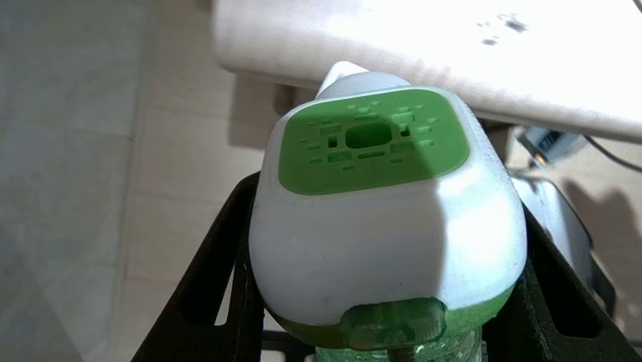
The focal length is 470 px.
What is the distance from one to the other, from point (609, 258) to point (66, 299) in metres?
1.329

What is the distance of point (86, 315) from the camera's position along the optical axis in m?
1.095

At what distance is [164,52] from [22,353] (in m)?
0.778

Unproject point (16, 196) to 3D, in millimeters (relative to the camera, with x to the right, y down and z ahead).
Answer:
(-702, 37, 1091)

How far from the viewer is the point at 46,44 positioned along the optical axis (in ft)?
3.567

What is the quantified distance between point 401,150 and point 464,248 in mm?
22

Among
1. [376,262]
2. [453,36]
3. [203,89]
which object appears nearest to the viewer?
[376,262]

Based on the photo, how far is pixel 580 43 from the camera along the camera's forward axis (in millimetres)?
362

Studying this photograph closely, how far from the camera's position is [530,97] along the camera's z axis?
36.4 centimetres

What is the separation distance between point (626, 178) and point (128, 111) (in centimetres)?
121.8

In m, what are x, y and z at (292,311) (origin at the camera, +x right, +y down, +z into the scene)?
(-0.005, 0.024, 0.086)

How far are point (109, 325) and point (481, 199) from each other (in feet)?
3.907

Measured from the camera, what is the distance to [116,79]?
3.568 feet

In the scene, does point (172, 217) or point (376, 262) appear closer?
point (376, 262)

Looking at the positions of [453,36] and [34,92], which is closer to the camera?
[453,36]

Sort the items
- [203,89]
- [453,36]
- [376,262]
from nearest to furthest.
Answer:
[376,262]
[453,36]
[203,89]

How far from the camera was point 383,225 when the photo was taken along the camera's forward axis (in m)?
0.079

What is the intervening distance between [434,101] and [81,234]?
1158mm

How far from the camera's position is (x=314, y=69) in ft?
1.174

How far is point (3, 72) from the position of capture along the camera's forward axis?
1089 millimetres

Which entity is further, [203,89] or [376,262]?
[203,89]

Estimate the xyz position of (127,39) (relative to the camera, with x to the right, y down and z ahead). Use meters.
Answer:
(-0.436, -0.320, 1.086)

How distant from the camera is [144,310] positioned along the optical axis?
43.11 inches
